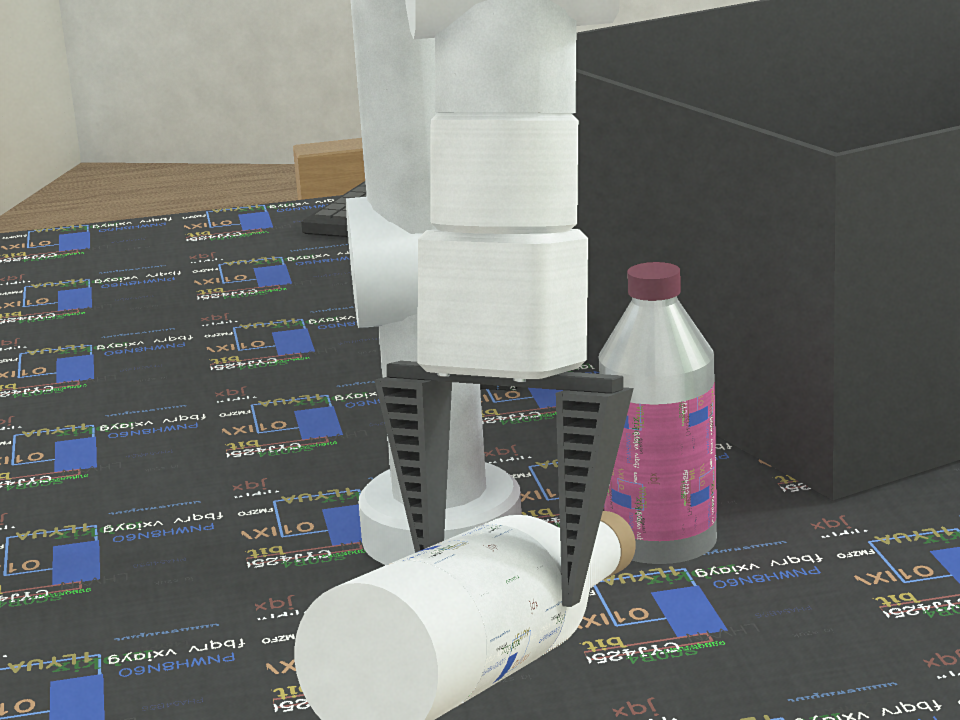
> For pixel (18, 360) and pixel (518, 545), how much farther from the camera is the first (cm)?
73.8 centimeters
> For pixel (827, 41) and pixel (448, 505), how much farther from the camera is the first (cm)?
44.6 centimeters
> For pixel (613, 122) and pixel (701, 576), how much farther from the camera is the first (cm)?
20.6 centimeters
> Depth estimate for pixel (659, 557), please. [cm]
114.0 centimeters
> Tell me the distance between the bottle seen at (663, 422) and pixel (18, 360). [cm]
62.6 centimeters
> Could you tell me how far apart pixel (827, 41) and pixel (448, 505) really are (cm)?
64.2 centimeters
